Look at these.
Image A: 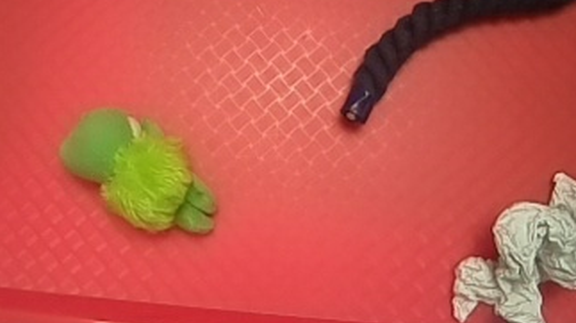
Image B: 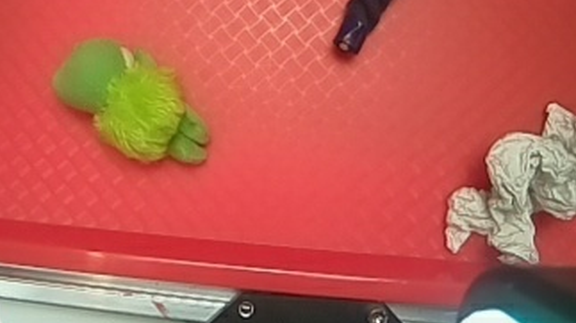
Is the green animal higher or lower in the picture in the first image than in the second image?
Lower
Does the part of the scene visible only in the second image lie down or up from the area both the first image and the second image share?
Down
